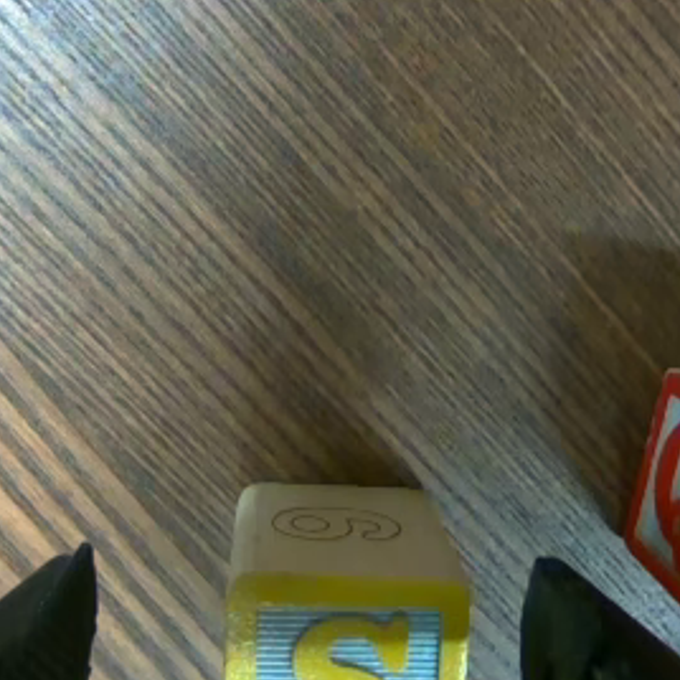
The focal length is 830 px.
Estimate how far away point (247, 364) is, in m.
0.125
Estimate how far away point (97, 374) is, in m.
0.124
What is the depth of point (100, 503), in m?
0.127
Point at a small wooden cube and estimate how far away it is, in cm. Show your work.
Position in the image: (348, 597)
Opposite edges: (230, 617), (468, 624)
Span in the image = sqrt((468 - 230)**2 + (624 - 617)**2) = 238 px
Real span ~ 2.6 cm
Distance from the camera = focal length * real span / span in the image = 830 * 2.6 / 238 = 9.1 cm
